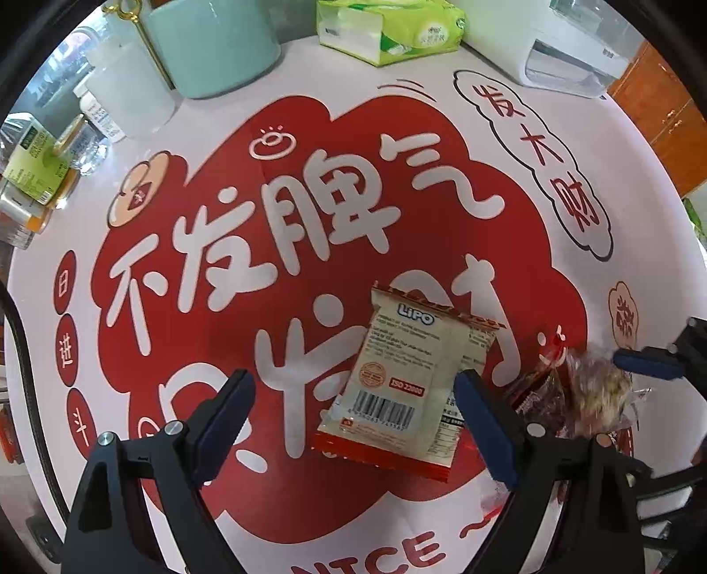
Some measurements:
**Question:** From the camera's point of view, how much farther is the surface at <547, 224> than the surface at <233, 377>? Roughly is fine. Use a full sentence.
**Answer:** The depth gap between the surface at <233, 377> and the farther surface at <547, 224> is 5 cm.

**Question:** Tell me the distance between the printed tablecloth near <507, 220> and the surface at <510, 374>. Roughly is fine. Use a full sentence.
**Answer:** The surface at <510, 374> lies at a distance from the printed tablecloth near <507, 220> of about 9 cm.

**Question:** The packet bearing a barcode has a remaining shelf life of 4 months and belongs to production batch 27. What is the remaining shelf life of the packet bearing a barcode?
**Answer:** 4 months.

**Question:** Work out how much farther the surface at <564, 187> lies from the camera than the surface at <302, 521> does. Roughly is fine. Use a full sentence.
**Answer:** The camera's distance to the surface at <564, 187> is greater than its distance to the surface at <302, 521> by 4 cm.

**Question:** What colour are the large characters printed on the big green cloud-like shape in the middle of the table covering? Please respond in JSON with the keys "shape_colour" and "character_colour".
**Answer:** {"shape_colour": "red, not green", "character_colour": "white"}

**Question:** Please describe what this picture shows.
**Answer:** The picture shows a snack packet lying between dark gripper fingers on a white table covering printed with red designs and Chinese characters, with various containers and household items around the edges.

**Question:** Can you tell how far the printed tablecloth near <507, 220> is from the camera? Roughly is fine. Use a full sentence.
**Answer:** The distance between the lens and the printed tablecloth near <507, 220> is 14 cm.

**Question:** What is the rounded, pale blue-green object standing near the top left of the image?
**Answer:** It is a container.

